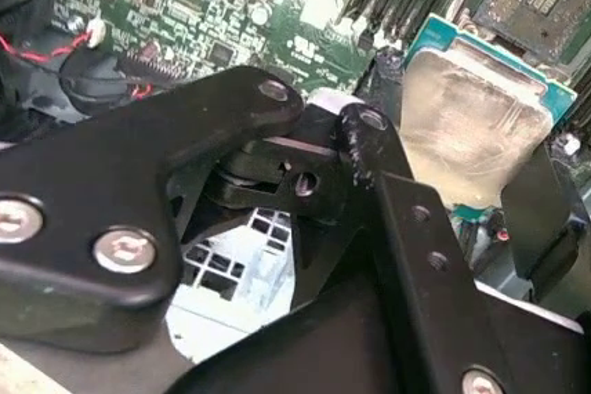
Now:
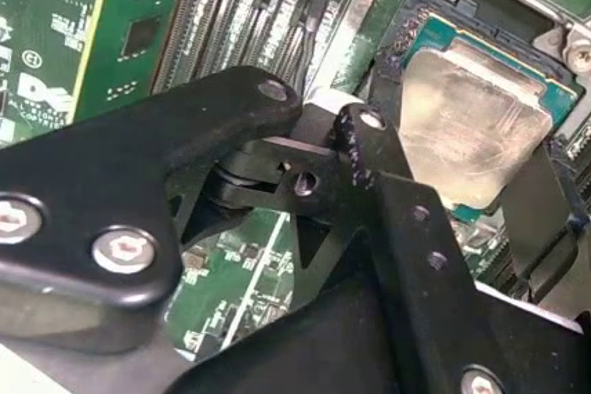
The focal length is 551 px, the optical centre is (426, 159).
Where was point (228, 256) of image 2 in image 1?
hidden
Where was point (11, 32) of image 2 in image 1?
out of view
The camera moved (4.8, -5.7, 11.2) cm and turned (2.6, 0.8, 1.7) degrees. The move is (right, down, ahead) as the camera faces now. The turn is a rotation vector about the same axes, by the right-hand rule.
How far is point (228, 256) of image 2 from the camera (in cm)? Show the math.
Same point in image 1: hidden, so can't triangulate
Estimated depth ~ 19.2 cm
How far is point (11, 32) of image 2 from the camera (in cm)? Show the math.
Same point in image 1: out of view, so can't triangulate
Estimated depth ~ 14.8 cm
